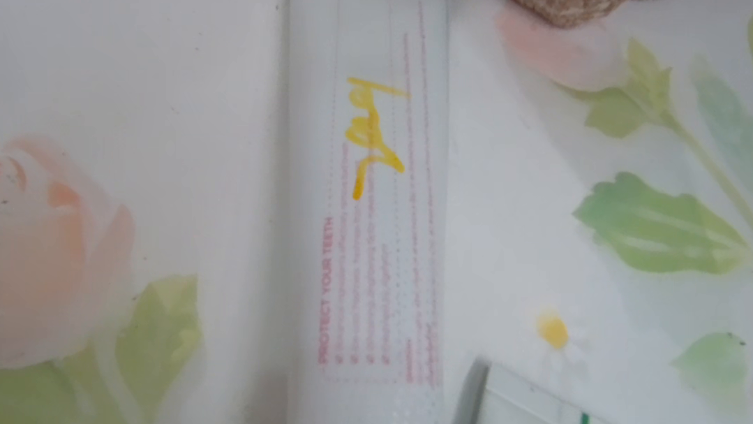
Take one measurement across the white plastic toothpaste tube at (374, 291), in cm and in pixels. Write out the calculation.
Actual size ≈ 3.3 cm
Edges: (297, 291), (440, 292)
Size in the image = sqrt((440 - 297)^2 + (292 - 291)^2) = 143 px
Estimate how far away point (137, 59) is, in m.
0.119
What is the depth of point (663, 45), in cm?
15.6
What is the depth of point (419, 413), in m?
0.096
